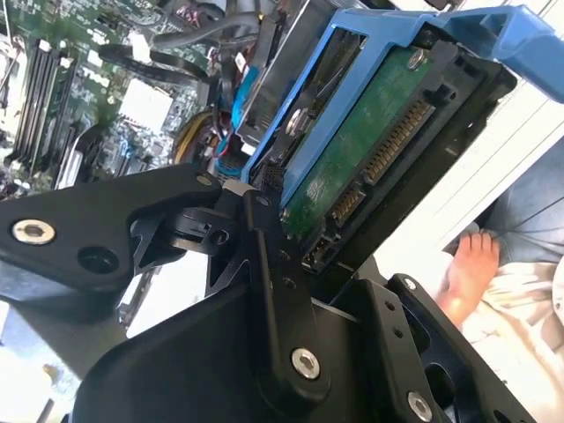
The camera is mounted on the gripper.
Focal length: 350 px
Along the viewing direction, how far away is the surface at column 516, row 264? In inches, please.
28.4 inches, roughly.

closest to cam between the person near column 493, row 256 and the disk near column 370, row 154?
It's the disk.

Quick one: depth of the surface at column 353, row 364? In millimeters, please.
Close to 80 millimeters.

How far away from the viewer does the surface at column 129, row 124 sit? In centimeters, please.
Approximately 38.0 centimeters.

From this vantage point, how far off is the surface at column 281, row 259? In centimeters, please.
9.0 centimeters.

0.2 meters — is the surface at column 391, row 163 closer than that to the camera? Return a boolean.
True

